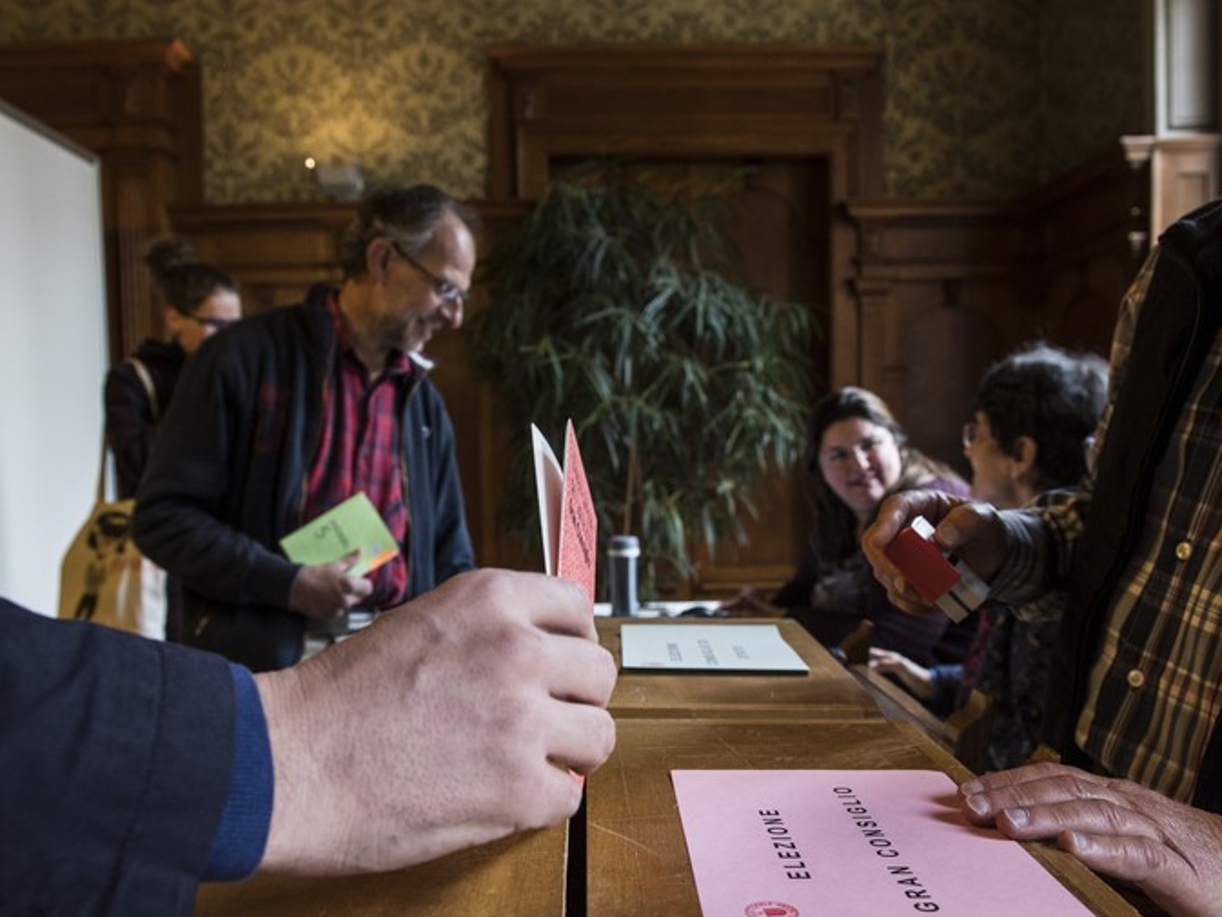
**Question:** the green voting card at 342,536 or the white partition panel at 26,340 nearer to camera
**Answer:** The green voting card.

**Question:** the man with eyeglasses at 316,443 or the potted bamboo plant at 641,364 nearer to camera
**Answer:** The man with eyeglasses.

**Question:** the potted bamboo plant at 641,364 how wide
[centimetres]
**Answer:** Roughly 91.0 centimetres.

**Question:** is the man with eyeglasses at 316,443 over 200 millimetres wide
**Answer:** Yes.

